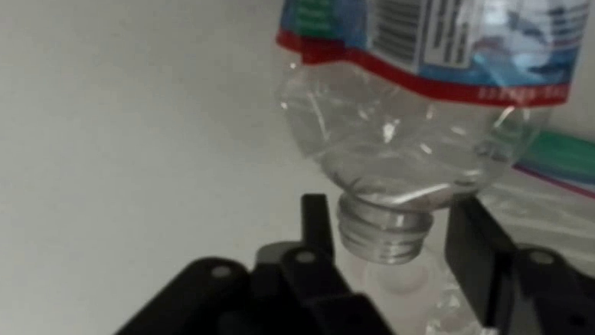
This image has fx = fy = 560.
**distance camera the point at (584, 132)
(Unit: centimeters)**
18.3 cm

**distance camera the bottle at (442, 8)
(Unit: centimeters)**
11.0 cm

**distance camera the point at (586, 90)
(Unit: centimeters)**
17.7 cm

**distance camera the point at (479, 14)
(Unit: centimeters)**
11.0 cm

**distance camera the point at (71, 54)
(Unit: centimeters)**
19.0 cm

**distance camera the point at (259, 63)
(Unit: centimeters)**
18.5 cm

